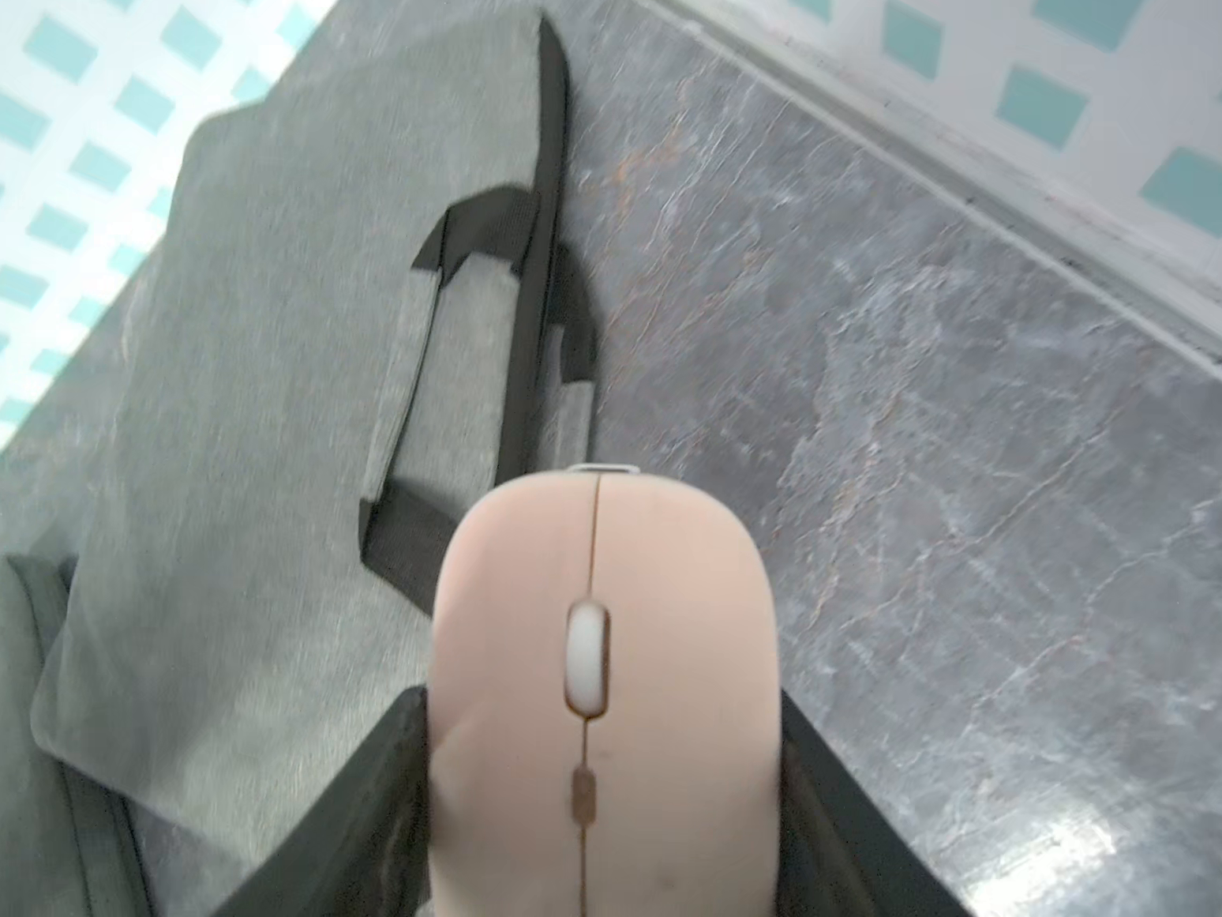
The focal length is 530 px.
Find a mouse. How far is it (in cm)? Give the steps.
Location: (604, 671)
Edge pixels: (428, 691), (780, 691)
Span in pixels = 780 - 428 = 352 px
Actual span ~ 5.2 cm
Distance = focal length * actual span / span in pixels = 530 * 5.2 / 352 = 7.8 cm
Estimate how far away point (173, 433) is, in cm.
32.2
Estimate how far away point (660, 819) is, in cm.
7.3
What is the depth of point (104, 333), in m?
0.447
